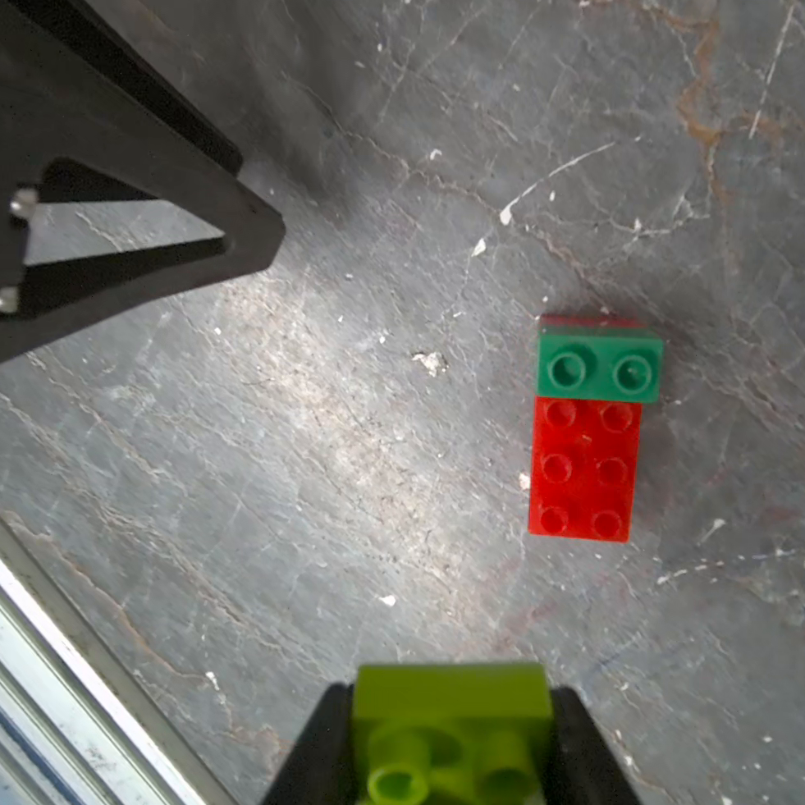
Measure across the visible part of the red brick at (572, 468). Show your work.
Physical size ≈ 3.0 cm
Edges: (531, 466), (634, 473)
Size in pixels = √((634 - 531)² + (473 - 466)²) = 103 px
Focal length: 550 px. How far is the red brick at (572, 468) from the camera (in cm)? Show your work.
Depth = focal length × physical size / size in pixels = 550 × 3.0 / 103 = 16.0 cm
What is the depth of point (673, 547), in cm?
19.2
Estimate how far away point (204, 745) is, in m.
0.25
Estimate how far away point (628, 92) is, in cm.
16.1
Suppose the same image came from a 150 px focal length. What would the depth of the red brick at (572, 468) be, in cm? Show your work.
Depth = focal length × physical size / size in pixels = 150 × 3.0 / 103 = 4.4 cm
